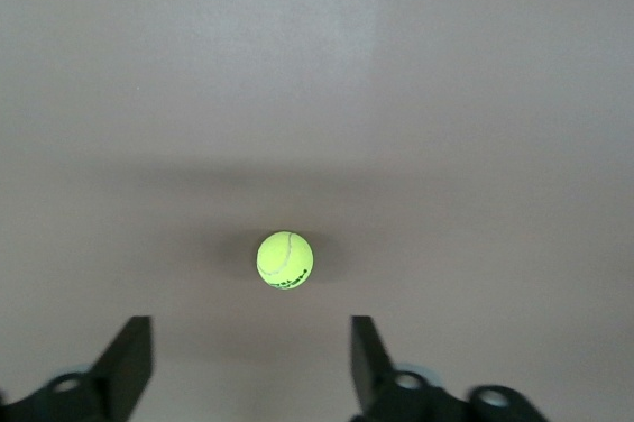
Prompt: Is it a move to the right to line the TCP up with the yellow-green tennis ball? Return JSON.
Response: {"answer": true}

Prompt: Estimate the distance from the camera to the yellow-green tennis ball. In centimetres, please. No need to be exact. Return JSON.
Response: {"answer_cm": 52}

